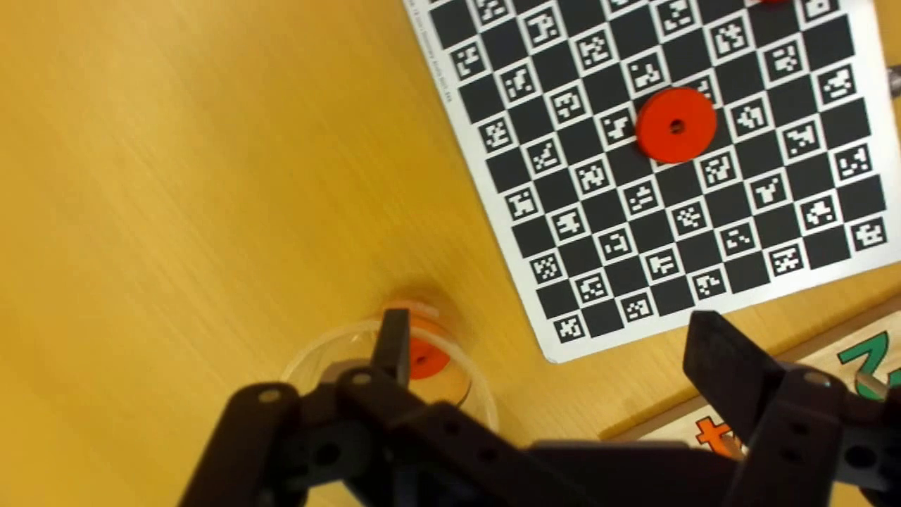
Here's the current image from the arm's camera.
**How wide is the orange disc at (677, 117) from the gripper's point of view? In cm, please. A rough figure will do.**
Approximately 4 cm.

